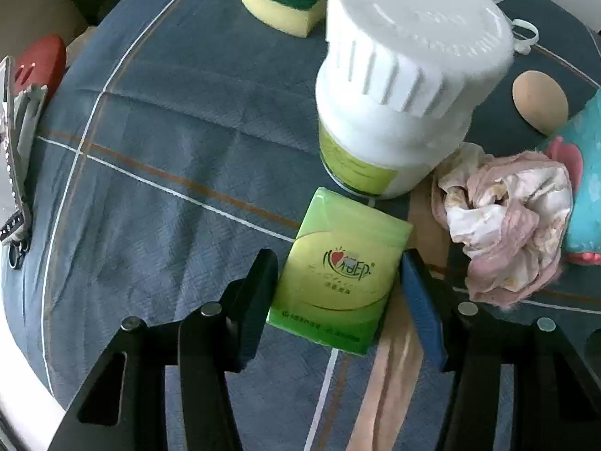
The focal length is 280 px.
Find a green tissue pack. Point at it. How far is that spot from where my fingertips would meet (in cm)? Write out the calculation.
Where the fingertips would meet: at (335, 257), depth: about 13.1 cm
Green tissue pack: at (341, 274), depth: about 11.0 cm
Forward = object depth - fingertip depth = 11.0 - 13.1 = -2.1 cm
Right of the fingertips: about 0.2 cm
Down from the fingertips: about 0.2 cm
Distance = sqrt(forward^2 + right^2 + down^2) = sqrt((-2.1)^2 + 0.2^2 + 0.2^2) = 2.1 cm
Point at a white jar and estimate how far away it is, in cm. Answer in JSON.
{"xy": [401, 89], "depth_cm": 5.8}
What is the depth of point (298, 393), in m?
0.110
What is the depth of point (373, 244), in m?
0.114
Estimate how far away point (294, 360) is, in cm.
11.5
